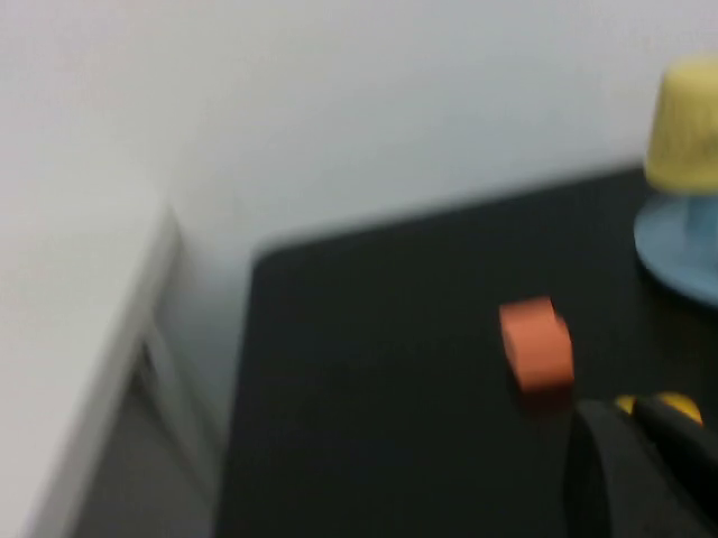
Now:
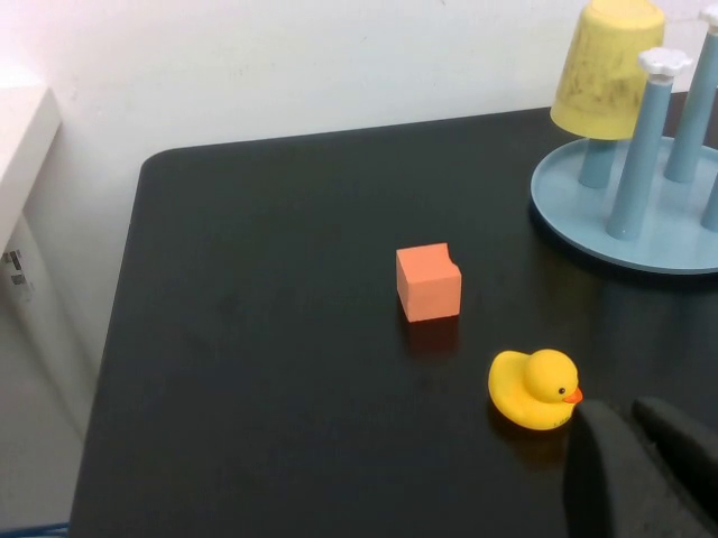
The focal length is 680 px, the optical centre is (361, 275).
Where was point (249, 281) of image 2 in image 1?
[359, 357]
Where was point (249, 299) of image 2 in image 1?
[360, 375]
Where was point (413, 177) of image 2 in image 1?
[510, 240]
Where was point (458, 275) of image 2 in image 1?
[566, 336]
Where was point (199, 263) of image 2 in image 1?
[310, 343]
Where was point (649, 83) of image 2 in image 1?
out of view
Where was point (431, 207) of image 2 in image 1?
[531, 268]
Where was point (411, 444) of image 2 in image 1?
[535, 515]
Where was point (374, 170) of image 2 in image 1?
[470, 237]
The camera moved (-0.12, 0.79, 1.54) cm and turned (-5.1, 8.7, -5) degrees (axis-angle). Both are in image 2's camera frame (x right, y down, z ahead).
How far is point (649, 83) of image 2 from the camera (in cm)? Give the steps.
Match in image 1: out of view, so can't triangulate
Depth: about 44.9 cm
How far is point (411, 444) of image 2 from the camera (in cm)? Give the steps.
Match in image 1: (535, 515)
Lens distortion: small
With the camera's turn undone = (535, 515) rotated by (5.1, -8.7, 5) degrees = (407, 453)
Shift in y = 453 - 444 = 9 px, too small to triangulate
Depth: about 39.2 cm
